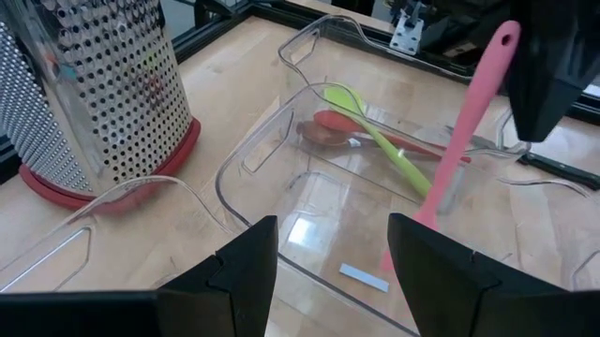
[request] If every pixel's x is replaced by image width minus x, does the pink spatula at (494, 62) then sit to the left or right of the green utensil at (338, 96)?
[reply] left
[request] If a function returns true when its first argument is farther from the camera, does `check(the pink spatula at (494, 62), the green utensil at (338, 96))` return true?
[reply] no
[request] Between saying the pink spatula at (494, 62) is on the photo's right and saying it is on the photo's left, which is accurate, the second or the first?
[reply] the first
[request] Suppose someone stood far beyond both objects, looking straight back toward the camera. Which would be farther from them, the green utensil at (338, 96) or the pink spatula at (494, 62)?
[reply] the pink spatula
